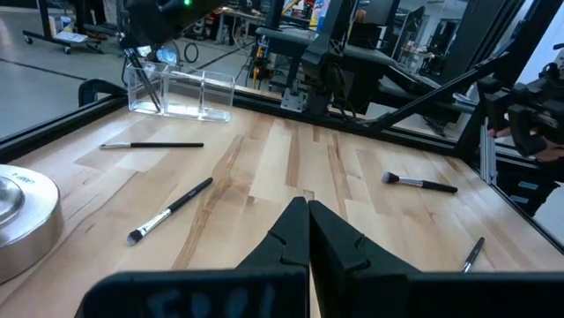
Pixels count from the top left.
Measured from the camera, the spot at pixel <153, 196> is thirty-two centimetres away.
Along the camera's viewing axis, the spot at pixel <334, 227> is eight centimetres out.
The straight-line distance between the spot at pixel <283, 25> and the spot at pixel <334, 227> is one hundred eight centimetres.
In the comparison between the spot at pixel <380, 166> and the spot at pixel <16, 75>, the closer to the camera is the spot at pixel <380, 166>.
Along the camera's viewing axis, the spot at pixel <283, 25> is one hundred three centimetres out.
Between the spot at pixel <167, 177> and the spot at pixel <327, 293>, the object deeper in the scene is the spot at pixel <167, 177>.
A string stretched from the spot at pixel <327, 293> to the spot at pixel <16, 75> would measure three hundred sixty-three centimetres.
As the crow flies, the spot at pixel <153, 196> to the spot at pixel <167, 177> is four centimetres.
